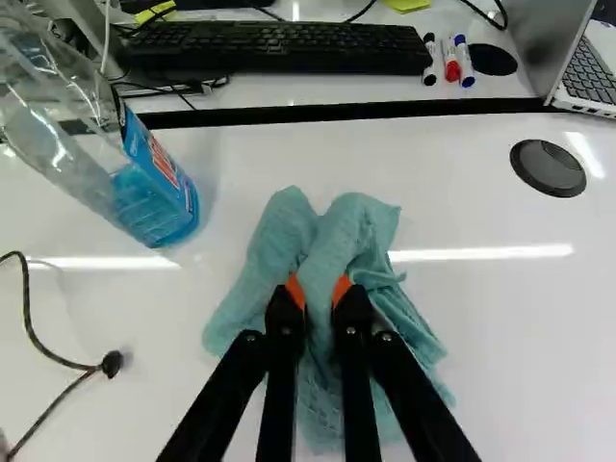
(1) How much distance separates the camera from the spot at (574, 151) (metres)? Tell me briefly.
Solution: The spot at (574, 151) sits 0.281 metres from the camera.
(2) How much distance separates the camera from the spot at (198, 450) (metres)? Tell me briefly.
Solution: The spot at (198, 450) sits 0.078 metres from the camera.
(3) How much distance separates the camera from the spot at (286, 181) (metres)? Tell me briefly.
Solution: The spot at (286, 181) sits 0.262 metres from the camera.
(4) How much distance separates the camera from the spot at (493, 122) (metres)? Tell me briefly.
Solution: The spot at (493, 122) sits 0.302 metres from the camera.
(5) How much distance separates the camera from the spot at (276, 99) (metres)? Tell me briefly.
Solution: The spot at (276, 99) sits 0.315 metres from the camera.
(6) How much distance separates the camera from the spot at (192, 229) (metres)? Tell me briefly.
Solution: The spot at (192, 229) sits 0.229 metres from the camera.
